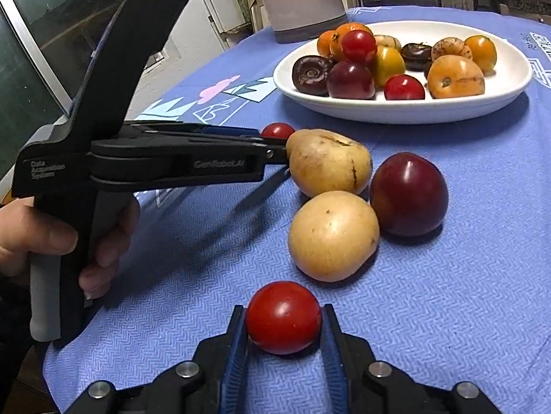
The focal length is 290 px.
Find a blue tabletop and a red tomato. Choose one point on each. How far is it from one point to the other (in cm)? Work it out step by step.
Blue tabletop: pixel (502, 261), depth: about 11.2 cm
Red tomato: pixel (283, 317), depth: about 10.6 cm
Gap across the image: about 10.7 cm
Depth gap = 11.2 - 10.6 = 0.6 cm
Straight-line distance = sqrt(gap across the image^2 + depth gap^2) = sqrt(10.7^2 + 0.6^2) = 10.7 cm
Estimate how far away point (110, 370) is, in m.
0.143
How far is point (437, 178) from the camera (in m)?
0.118
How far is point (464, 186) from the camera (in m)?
0.147
